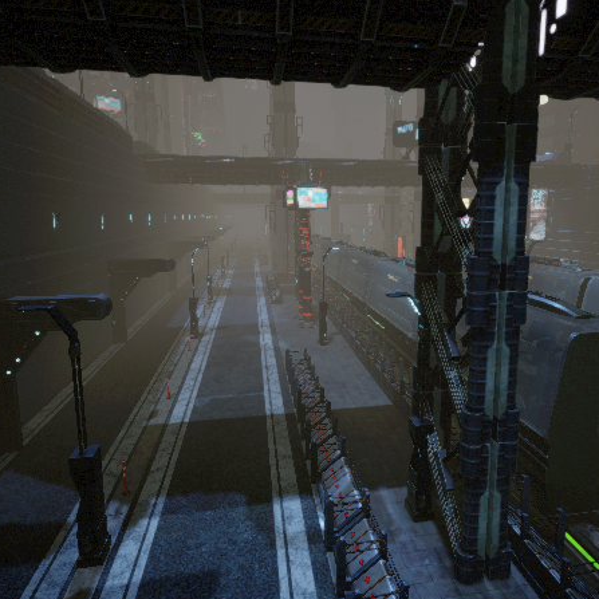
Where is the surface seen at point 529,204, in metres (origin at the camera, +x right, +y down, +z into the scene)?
(26.13, -10.77, 45.98)

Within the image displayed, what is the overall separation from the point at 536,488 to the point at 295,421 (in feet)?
26.6

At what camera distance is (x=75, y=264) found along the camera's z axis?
825 inches

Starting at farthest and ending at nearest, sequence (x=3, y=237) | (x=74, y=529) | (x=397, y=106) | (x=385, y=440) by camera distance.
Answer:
(x=397, y=106) → (x=3, y=237) → (x=385, y=440) → (x=74, y=529)

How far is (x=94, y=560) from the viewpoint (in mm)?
9816

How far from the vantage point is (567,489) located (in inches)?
409

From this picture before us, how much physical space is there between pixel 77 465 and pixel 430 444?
7.72 meters

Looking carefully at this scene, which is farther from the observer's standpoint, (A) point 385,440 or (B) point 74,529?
(A) point 385,440

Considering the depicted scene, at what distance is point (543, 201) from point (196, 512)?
46201mm

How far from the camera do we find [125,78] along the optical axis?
6875 cm

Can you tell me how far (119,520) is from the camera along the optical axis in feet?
36.9

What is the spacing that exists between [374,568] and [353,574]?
0.47 metres

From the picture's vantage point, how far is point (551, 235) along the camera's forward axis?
141 ft

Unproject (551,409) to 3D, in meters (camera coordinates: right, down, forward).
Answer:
(6.04, 2.61, 9.95)

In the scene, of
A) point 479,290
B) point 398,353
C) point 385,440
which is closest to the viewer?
point 479,290

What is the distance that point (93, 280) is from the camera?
23734 mm

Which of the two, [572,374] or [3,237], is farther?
[3,237]

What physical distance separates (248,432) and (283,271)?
107ft

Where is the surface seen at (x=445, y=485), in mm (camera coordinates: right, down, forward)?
(3242, 4062, 9421)

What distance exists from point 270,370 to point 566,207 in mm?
36404

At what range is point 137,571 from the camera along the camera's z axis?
970 centimetres

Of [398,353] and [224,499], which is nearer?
[224,499]

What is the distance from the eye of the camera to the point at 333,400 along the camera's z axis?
17715mm
